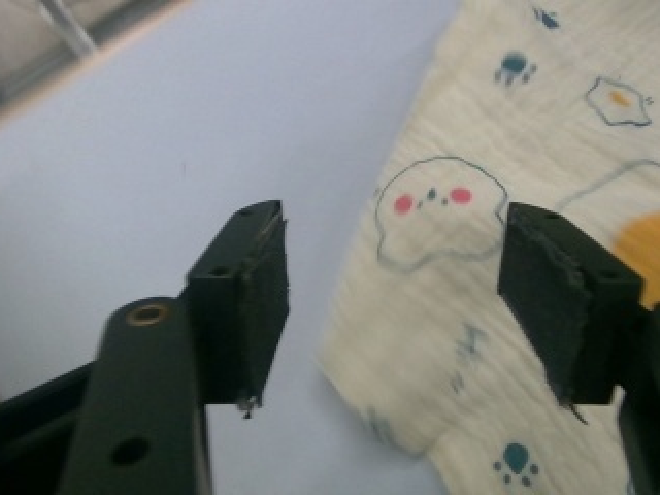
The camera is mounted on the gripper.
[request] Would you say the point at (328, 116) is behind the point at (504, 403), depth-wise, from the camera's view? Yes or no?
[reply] Yes
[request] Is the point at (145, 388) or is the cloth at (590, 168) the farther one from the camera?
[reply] cloth at (590, 168)
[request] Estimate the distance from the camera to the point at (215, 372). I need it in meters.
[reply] 0.081
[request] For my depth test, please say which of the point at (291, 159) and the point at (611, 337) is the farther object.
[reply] point at (291, 159)
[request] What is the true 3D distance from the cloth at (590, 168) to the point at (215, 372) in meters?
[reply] 0.193
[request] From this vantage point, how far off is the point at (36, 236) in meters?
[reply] 0.266
